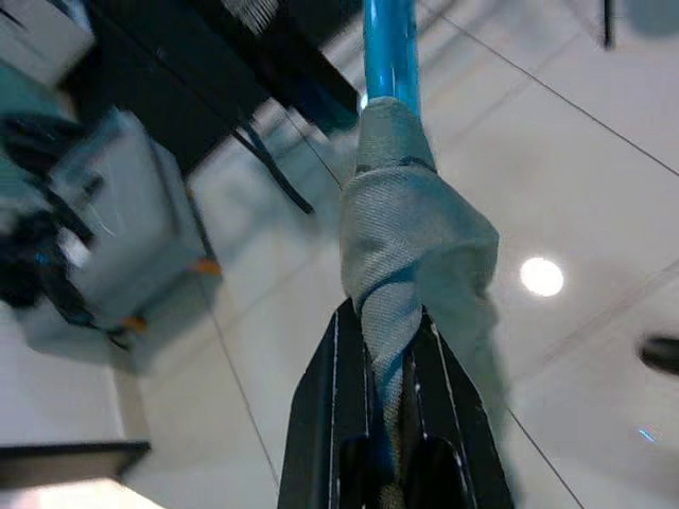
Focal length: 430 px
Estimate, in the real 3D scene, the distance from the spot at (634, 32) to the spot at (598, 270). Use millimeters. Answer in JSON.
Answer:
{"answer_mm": 570}
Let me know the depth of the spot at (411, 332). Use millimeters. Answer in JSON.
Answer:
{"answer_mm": 80}
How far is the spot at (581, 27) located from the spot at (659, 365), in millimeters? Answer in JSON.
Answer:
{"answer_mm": 783}
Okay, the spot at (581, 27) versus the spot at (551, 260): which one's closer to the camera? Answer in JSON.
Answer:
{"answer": "spot at (551, 260)"}
